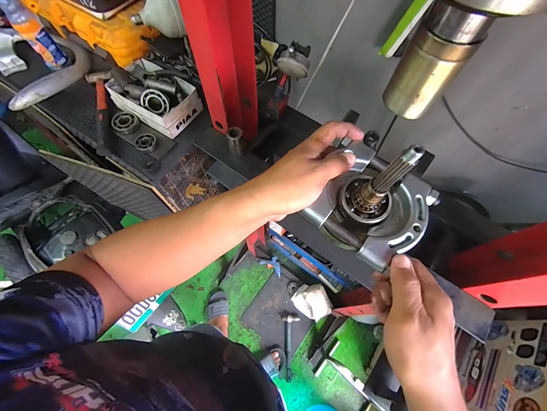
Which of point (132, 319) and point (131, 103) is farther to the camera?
point (132, 319)

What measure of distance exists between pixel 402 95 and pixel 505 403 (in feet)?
2.383

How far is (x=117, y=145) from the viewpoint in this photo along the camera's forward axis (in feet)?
2.234

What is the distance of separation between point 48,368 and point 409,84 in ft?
1.304

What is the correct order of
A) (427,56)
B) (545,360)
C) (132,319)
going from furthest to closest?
1. (132,319)
2. (545,360)
3. (427,56)

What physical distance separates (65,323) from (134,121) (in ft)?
2.024

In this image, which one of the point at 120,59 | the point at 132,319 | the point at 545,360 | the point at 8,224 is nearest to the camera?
the point at 545,360

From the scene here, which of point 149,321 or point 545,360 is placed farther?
point 149,321

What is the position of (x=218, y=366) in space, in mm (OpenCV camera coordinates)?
(-74, 217, 333)

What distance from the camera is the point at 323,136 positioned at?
0.291 m

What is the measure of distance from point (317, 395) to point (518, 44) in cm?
146.4

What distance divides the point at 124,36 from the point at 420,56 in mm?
805

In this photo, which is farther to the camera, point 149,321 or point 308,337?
point 308,337

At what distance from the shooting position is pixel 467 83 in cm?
56.5

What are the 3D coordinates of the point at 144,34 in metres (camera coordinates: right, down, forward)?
(-0.373, -0.493, 0.715)

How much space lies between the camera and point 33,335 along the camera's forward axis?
0.199 metres

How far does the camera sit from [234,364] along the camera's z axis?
361 mm

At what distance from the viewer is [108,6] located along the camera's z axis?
0.698m

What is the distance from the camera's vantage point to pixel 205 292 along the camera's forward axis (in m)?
1.402

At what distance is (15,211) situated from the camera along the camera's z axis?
4.248 feet

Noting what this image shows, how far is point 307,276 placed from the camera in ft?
4.544

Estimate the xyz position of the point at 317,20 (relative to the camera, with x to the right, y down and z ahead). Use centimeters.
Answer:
(11.2, -47.8, 63.8)

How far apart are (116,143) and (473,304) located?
0.859 m
